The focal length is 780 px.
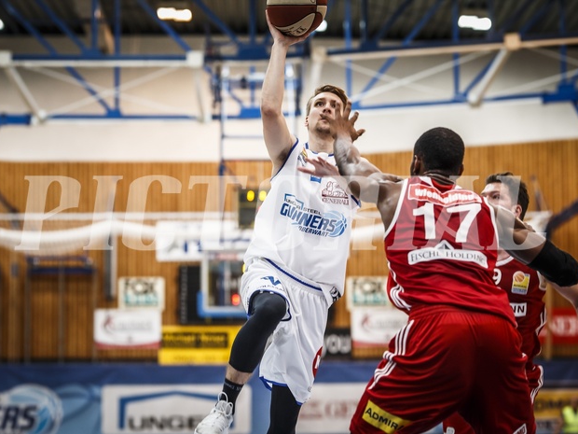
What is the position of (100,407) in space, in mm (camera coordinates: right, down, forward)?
(-3527, 3553, 14577)

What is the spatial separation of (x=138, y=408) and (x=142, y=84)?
9.07m

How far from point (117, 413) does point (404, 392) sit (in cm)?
1145

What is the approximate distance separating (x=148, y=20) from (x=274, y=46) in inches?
628

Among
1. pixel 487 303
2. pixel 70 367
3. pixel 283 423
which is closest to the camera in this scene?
pixel 487 303

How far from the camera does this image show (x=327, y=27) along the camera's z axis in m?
20.6

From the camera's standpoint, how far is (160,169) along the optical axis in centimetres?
1990

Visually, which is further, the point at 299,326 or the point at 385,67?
the point at 385,67

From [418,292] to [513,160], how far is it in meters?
15.9

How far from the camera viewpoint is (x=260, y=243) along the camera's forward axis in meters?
5.57

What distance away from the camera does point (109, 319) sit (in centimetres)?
1872

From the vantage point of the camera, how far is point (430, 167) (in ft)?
15.0

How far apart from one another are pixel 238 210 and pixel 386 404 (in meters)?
8.78

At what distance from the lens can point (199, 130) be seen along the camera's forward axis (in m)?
20.2

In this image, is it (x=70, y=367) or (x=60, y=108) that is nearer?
(x=70, y=367)

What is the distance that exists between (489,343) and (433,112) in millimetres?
16323

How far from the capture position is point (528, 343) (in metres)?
6.12

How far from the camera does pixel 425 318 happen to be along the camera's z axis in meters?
4.16

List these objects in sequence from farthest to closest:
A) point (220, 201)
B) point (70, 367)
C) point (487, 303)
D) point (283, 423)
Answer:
point (220, 201) → point (70, 367) → point (283, 423) → point (487, 303)

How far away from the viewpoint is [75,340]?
1926cm

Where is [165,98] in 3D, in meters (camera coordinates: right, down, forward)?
(-3.20, -3.07, 20.24)

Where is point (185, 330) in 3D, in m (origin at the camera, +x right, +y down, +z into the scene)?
(-2.48, 2.74, 18.81)

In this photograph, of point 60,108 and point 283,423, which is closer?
point 283,423
